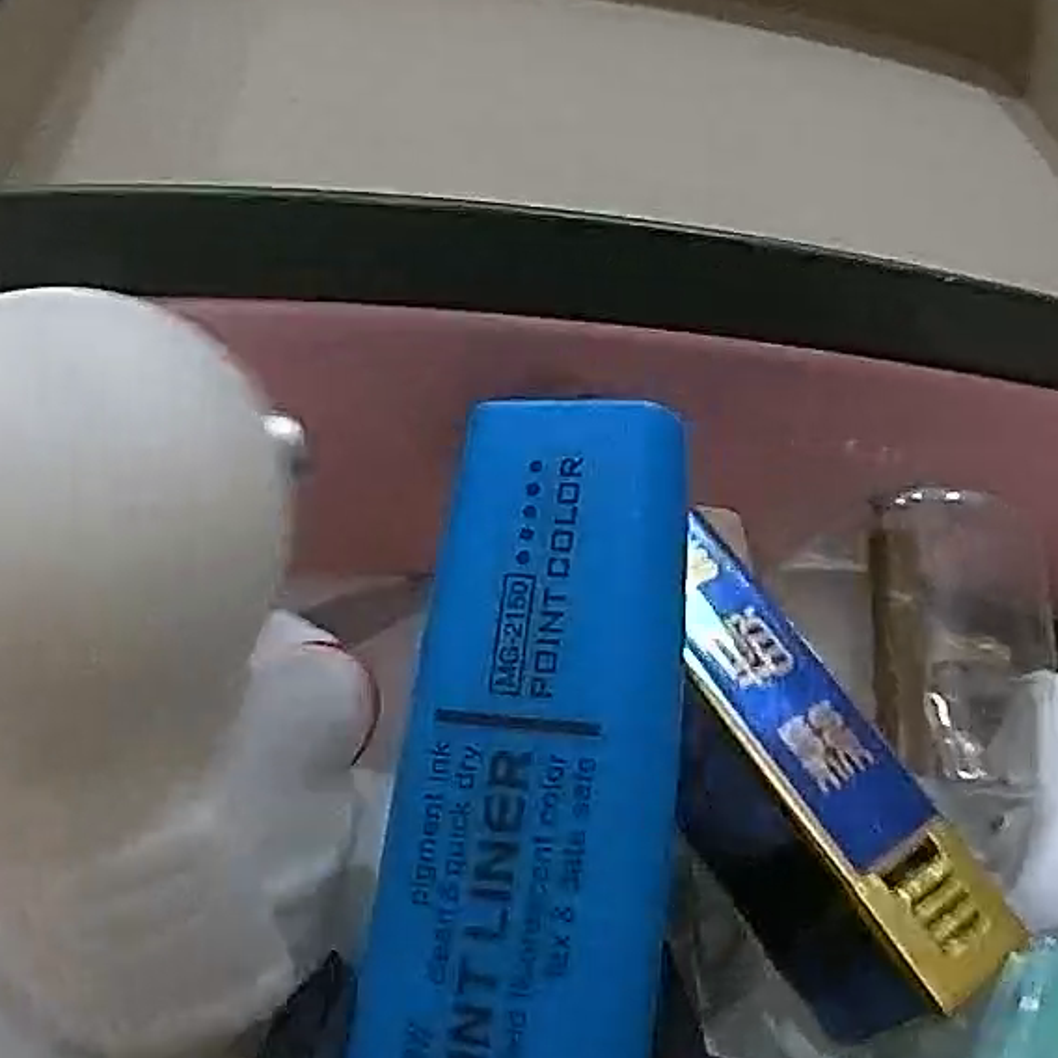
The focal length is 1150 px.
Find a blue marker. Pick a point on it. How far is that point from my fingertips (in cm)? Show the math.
Where the fingertips would meet: at (466, 989), depth ~ 13.1 cm
Blue marker: at (511, 962), depth ~ 8.8 cm
Forward = object depth - fingertip depth = 8.8 - 13.1 = -4.3 cm
Right of the fingertips ~ 0.4 cm
Down from the fingertips ~ -1.4 cm
Straight-line distance = sqrt(forward**2 + right**2 + down**2) = sqrt((-4.3)**2 + 0.4**2 + (-1.4)**2) = 4.5 cm
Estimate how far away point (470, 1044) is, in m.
0.086
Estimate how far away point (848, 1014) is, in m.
0.109
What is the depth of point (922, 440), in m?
0.142
